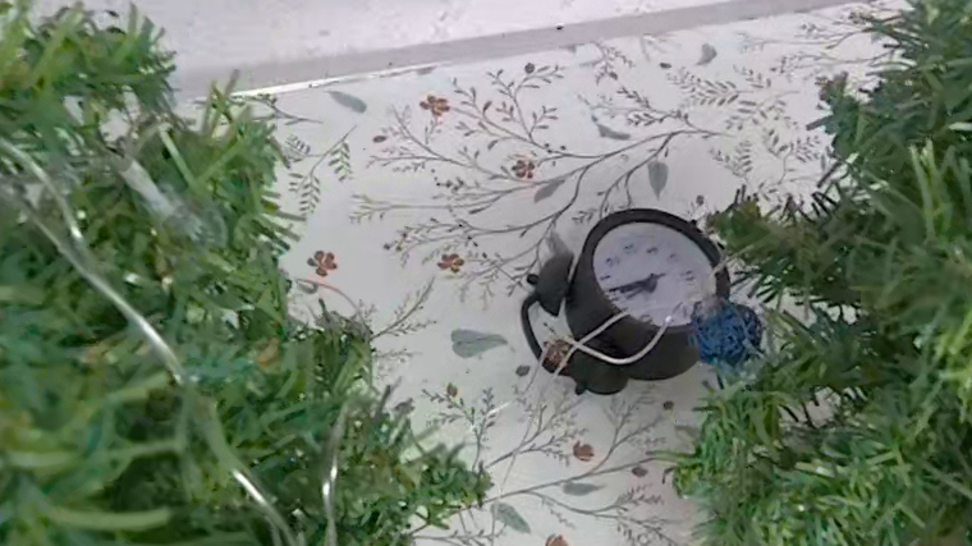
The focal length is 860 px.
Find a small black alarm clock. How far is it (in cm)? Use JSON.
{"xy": [641, 288], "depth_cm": 47.1}
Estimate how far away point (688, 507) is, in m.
0.442
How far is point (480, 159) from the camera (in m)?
0.544
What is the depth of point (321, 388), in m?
0.203
